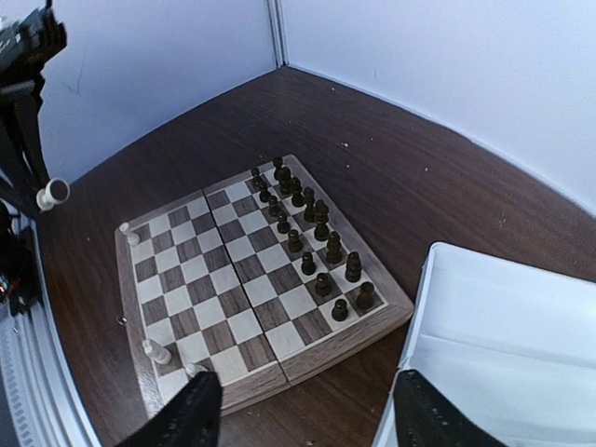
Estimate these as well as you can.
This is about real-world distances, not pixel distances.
Measured point to point, the spot at (294, 160) and the spot at (281, 180) are 7.1 centimeters apart.
Seen from the camera, the spot at (450, 188) lies at a depth of 43.2 centimeters.
Of the two, the spot at (294, 160) and the spot at (119, 433), the farther is the spot at (294, 160).
Of the two, the spot at (281, 180) and the spot at (315, 353), the one nearest the camera is the spot at (315, 353).
The spot at (315, 353) lies at a distance from the spot at (450, 188) of about 31.0 centimeters.
Out of the spot at (53, 258) and the spot at (209, 261), the one further from the camera is the spot at (53, 258).
